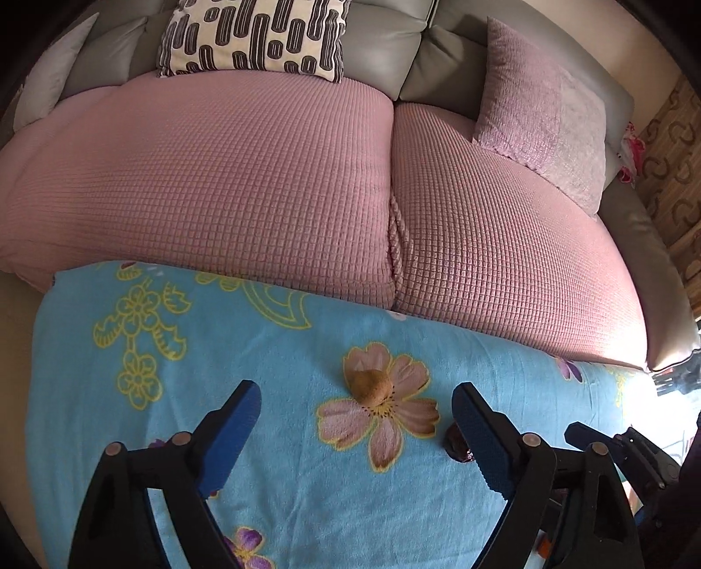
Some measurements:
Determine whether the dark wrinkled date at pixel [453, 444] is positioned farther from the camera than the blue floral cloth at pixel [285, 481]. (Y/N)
Y.
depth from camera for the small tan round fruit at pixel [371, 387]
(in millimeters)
164 mm.
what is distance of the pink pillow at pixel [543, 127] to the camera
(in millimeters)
332 mm.
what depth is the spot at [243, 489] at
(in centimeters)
12.2 cm.
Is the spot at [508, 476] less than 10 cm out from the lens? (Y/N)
Y.
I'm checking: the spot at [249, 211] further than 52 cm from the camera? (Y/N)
N.
